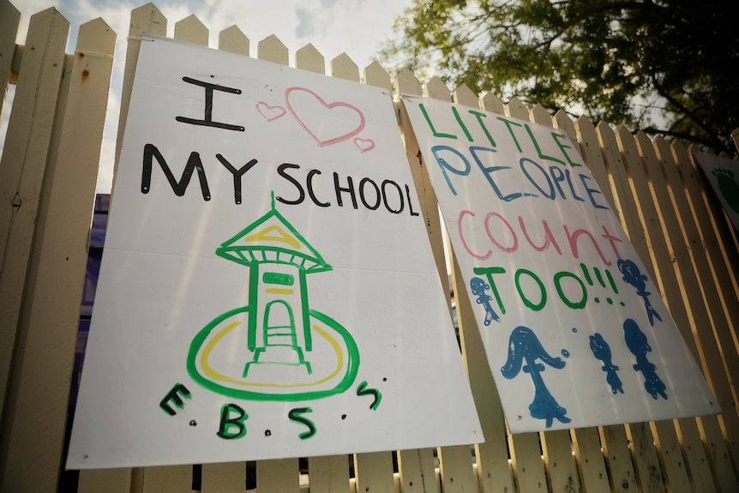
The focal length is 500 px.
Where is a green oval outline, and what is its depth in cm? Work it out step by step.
Pixel: (276, 397)
Endpoints: (187, 363), (358, 363)
Size in pixels = 358 - 187 = 171 px
Real size ≈ 40.4 cm
Depth = focal length × real size / size in pixels = 500 × 40.4 / 171 = 118.1 cm
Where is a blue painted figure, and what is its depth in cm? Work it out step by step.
Pixel: (531, 356)
Endpoints: (515, 327), (551, 424)
Size in pixels = √((551 - 515)² + (424 - 327)²) = 103 px
Real size ≈ 29.3 cm
Depth = focal length × real size / size in pixels = 500 × 29.3 / 103 = 142.2 cm
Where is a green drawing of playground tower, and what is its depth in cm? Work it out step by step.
Pixel: (273, 324)
Endpoints: (272, 197), (279, 399)
Size in pixels = √((279 - 272)² + (399 - 197)²) = 202 px
Real size ≈ 49.5 cm
Depth = focal length × real size / size in pixels = 500 × 49.5 / 202 = 122.5 cm
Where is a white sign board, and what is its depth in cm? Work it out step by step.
Pixel: (262, 275)
Endpoints: (225, 52), (293, 453)
Size in pixels = √((293 - 225)² + (453 - 52)²) = 407 px
Real size ≈ 103.8 cm
Depth = focal length × real size / size in pixels = 500 × 103.8 / 407 = 127.5 cm
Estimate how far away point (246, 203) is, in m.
1.345
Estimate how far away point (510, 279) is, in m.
1.562
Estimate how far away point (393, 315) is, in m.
1.355
